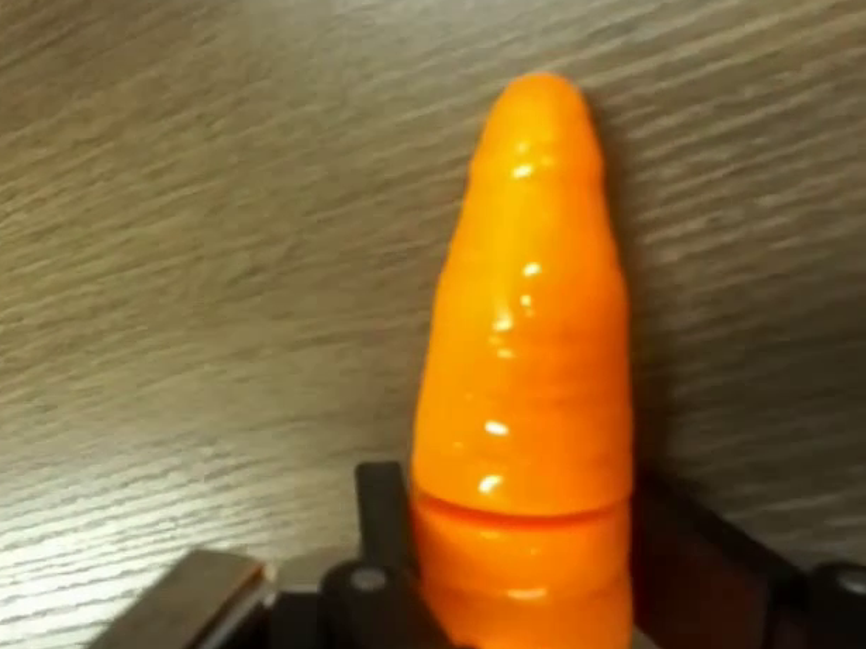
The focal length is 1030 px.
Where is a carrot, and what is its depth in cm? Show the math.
Pixel: (524, 414)
Edge pixels: (417, 412), (632, 412)
Apparent span = 632 - 417 = 215 px
Actual span ≈ 3.0 cm
Distance from the camera = focal length × actual span / apparent span = 1030 × 3.0 / 215 = 14.4 cm
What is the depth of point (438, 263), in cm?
17.4
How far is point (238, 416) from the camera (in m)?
0.20
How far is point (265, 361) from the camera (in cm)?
19.3
